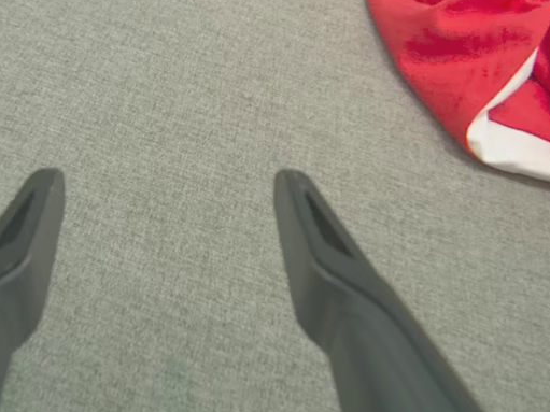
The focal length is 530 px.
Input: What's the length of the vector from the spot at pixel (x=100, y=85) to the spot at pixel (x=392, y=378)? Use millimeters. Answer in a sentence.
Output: Between the spot at pixel (x=100, y=85) and the spot at pixel (x=392, y=378), the distance is 149 millimeters.
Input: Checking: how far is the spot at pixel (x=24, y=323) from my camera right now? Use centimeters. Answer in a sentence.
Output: From where the picture was taken, the spot at pixel (x=24, y=323) is about 8 centimeters away.
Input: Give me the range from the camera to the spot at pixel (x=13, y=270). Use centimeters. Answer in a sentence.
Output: From where the picture was taken, the spot at pixel (x=13, y=270) is about 8 centimeters away.
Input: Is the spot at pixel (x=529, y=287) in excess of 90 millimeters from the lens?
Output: yes
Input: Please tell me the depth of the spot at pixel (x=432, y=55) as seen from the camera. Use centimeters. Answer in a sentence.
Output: Relative to the camera, the spot at pixel (x=432, y=55) sits at a depth of 25 centimeters.
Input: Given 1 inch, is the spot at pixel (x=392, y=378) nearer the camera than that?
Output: no
